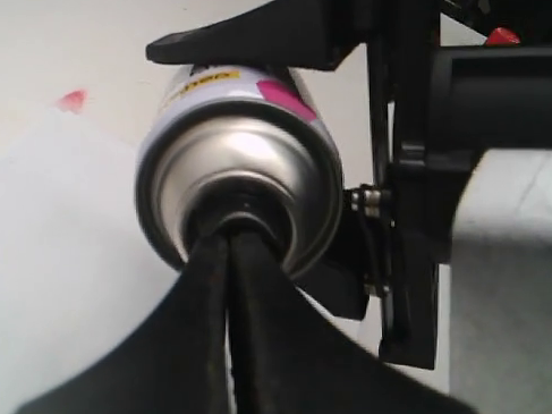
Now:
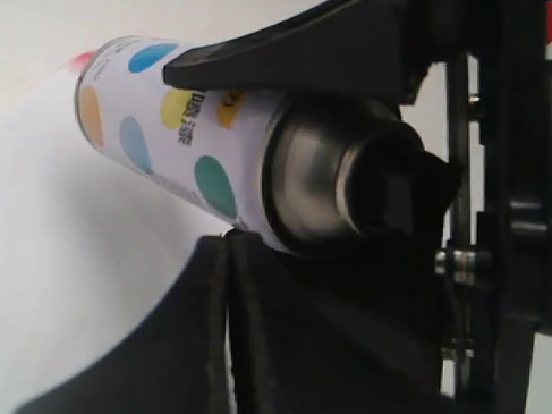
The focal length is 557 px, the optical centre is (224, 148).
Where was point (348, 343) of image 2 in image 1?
on the gripper
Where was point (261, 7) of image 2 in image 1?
hidden
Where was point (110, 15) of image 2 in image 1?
[88, 60]
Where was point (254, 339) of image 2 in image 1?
on the gripper
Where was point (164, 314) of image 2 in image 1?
on the gripper
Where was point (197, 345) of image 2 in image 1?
on the gripper
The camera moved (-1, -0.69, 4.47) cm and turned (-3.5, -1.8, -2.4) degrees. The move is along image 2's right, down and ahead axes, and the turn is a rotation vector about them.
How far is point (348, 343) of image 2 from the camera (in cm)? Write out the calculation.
In image 1: it moves with the camera, so can't triangulate
Depth by eye ~ 7.6 cm
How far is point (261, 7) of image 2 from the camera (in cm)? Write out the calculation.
In image 1: hidden, so can't triangulate
Depth by eye ~ 44.2 cm
